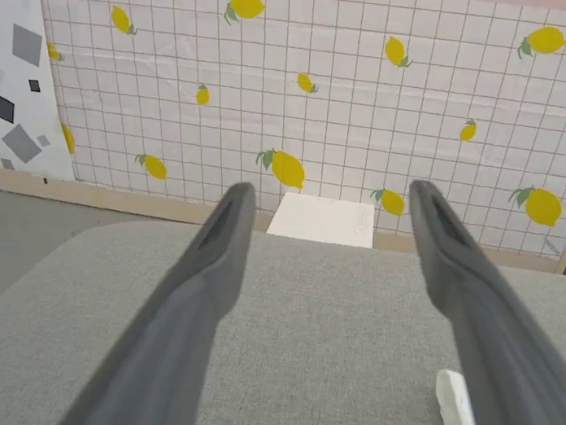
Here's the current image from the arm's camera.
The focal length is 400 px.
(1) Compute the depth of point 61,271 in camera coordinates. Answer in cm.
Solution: ~40.5 centimetres
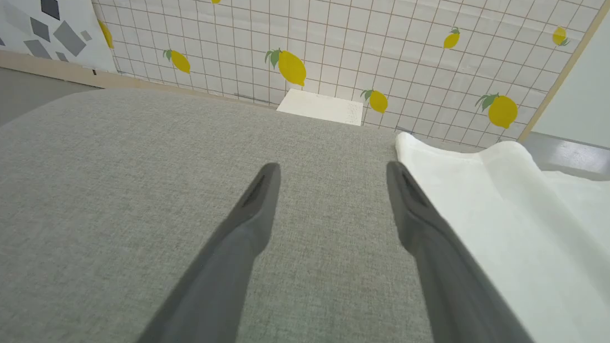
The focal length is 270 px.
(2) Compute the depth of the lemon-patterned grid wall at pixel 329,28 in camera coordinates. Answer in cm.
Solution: ~67.1 centimetres
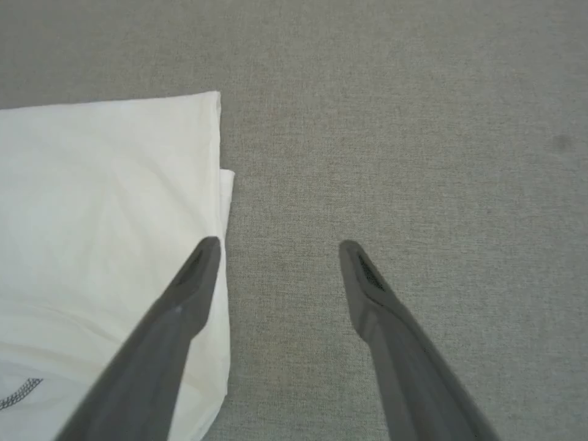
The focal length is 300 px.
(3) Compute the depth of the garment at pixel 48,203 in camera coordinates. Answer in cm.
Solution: ~18.7 centimetres
